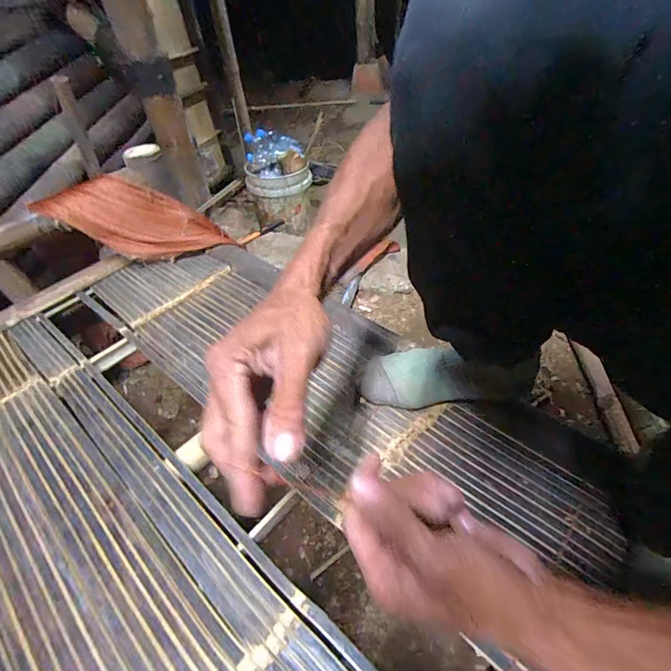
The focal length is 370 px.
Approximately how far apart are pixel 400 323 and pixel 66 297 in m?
0.797

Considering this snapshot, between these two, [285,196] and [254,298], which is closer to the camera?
[254,298]

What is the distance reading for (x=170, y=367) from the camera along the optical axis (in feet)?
1.854

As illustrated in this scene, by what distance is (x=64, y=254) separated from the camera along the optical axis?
729mm

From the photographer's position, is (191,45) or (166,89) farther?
(191,45)

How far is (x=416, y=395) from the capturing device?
1.571 ft

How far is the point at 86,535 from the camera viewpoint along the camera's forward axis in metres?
0.390

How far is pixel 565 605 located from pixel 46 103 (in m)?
1.438

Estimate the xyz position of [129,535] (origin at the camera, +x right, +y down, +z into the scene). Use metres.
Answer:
(-0.219, 0.212, 0.390)

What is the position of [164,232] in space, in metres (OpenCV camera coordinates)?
(-0.357, -0.214, 0.766)

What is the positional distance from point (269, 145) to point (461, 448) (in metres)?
1.586

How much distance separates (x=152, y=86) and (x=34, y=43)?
30.4 cm

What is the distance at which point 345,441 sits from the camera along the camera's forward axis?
0.462 metres

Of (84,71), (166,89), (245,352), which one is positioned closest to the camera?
(245,352)

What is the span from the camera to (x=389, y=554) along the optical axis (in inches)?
8.81

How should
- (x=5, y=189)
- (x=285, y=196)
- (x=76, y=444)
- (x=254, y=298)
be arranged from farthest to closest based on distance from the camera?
1. (x=285, y=196)
2. (x=5, y=189)
3. (x=254, y=298)
4. (x=76, y=444)

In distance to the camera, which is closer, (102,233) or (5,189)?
(102,233)

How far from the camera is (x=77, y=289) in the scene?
2.402 feet

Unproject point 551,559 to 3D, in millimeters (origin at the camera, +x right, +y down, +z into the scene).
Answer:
(212, 220, 360)

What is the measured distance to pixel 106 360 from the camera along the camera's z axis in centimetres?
61.7

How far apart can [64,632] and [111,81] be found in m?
1.415

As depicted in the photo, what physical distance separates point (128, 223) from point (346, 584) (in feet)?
2.680

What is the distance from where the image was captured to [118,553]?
0.378 meters
